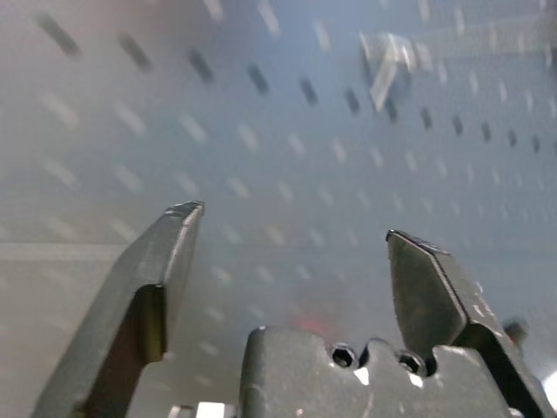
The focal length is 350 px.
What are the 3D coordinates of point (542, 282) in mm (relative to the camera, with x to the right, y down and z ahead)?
(222, 59, 281)

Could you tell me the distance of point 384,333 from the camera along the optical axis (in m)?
0.235

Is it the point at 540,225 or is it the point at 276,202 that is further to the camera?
the point at 540,225

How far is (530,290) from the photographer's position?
0.917 feet

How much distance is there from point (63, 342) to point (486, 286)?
0.909 feet

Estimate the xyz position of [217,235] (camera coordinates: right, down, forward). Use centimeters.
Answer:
(-2.9, 1.2, 16.9)

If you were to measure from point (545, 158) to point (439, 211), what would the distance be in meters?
0.094

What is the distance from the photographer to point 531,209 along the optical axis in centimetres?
24.5

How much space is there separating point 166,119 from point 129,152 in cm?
2.1

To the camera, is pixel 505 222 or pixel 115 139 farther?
pixel 505 222

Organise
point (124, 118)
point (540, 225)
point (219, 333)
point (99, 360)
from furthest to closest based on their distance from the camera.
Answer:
point (540, 225)
point (219, 333)
point (124, 118)
point (99, 360)

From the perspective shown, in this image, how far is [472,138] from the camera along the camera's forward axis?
0.206m

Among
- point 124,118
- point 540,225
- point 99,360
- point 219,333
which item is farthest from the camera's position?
point 540,225

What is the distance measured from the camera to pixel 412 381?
60 millimetres

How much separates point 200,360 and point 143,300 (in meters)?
0.128

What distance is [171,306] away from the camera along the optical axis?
8.9 cm

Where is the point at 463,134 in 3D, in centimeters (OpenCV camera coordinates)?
(11.2, -4.6, 20.2)

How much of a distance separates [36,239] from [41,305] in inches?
1.25

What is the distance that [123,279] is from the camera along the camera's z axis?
80 mm

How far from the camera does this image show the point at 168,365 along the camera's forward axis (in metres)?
0.185

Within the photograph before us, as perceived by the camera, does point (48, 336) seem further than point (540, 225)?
No

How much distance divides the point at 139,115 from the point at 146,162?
0.77 inches

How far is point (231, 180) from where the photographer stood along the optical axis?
0.532 feet
